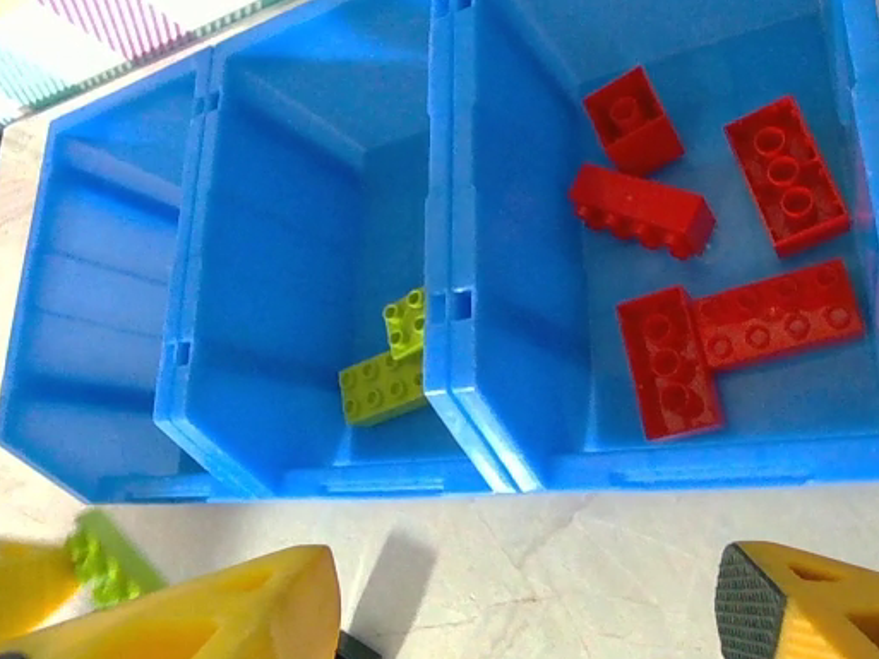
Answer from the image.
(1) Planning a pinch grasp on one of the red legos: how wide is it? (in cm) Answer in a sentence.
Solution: I'd say 3.3 centimeters.
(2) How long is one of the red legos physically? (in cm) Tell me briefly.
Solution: Roughly 6.4 centimeters at its longest.
